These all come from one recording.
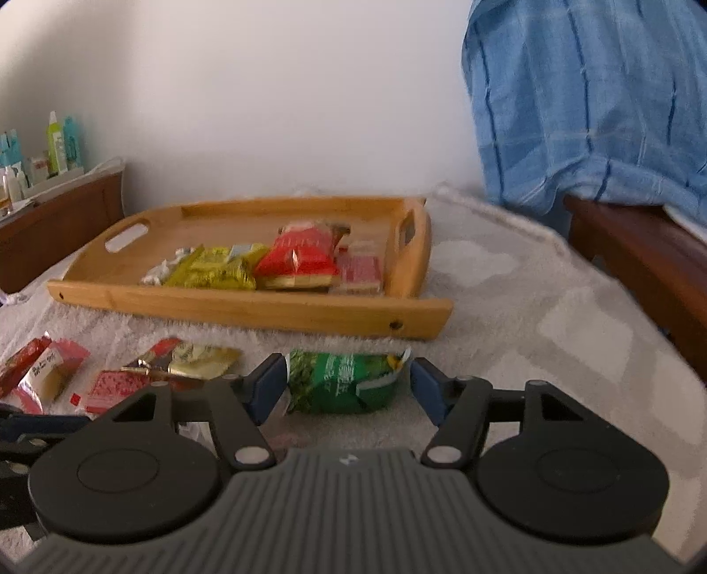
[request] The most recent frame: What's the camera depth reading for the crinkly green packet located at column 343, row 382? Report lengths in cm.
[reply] 14.5
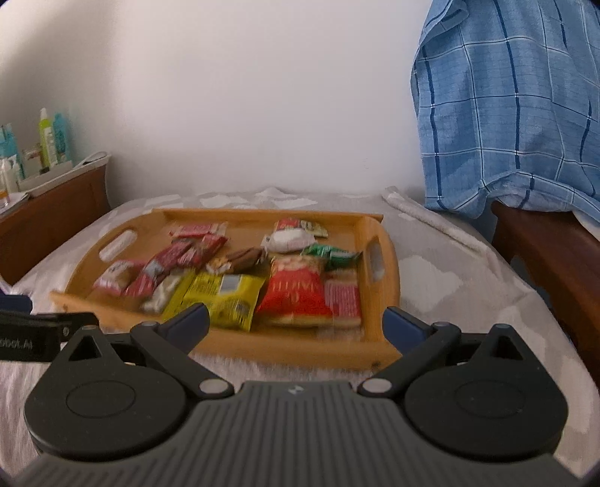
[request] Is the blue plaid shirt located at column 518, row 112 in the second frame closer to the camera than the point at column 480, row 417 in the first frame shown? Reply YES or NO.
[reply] NO
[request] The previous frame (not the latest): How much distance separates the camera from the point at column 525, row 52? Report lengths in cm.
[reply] 38.5
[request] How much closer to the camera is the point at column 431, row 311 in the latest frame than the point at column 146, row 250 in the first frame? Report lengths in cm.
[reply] 8.7
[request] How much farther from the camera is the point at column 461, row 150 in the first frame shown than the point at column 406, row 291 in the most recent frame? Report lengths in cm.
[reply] 31.1
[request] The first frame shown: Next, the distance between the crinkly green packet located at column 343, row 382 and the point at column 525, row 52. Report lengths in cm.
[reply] 56.6
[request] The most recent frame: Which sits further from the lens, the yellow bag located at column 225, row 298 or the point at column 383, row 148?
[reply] point at column 383, row 148
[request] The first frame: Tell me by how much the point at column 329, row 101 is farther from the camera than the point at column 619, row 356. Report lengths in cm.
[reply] 40.9
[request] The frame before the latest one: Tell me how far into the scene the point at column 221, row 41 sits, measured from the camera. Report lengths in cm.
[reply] 52.3
